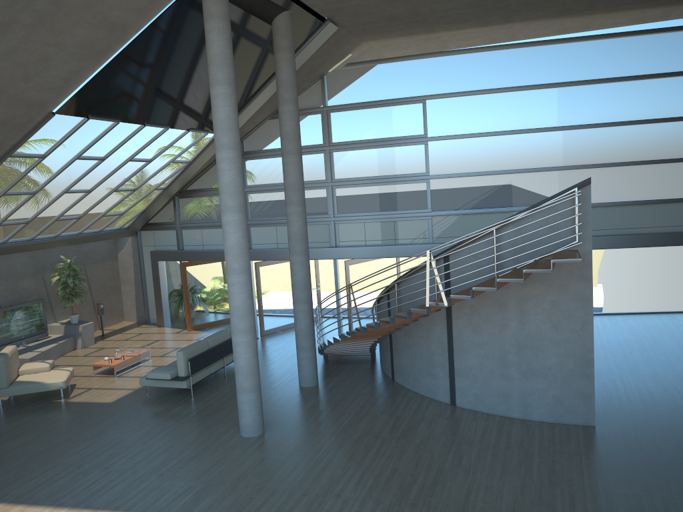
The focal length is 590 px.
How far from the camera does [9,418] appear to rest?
1066 centimetres

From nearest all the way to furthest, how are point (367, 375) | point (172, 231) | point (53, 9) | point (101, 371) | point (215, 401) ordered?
point (53, 9) → point (215, 401) → point (367, 375) → point (101, 371) → point (172, 231)

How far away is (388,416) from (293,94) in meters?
5.89

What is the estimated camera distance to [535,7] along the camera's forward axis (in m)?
12.0

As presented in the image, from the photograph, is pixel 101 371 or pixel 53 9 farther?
pixel 101 371

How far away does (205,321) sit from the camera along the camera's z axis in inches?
672

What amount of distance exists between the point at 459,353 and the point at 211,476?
14.0ft

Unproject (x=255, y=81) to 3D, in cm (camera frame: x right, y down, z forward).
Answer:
(-184, -372, 1262)

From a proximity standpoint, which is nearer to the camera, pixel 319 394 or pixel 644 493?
pixel 644 493

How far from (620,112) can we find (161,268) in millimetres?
12773

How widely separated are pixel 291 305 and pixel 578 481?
10178mm

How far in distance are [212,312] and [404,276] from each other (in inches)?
335

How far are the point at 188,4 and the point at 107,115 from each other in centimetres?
285

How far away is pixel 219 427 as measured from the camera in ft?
31.5

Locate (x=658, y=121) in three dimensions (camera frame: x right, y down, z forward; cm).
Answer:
(698, -296, 1302)

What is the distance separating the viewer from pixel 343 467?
7922 mm

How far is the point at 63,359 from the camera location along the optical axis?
47.9 ft

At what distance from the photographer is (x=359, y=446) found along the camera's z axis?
28.0 ft

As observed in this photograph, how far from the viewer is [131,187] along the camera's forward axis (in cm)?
1444

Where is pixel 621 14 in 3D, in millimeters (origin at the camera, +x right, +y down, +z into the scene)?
(6145, -5310, 12990)

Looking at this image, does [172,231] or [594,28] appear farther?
[172,231]

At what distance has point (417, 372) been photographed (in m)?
10.5

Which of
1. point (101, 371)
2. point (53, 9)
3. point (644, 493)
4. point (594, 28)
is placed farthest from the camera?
point (594, 28)
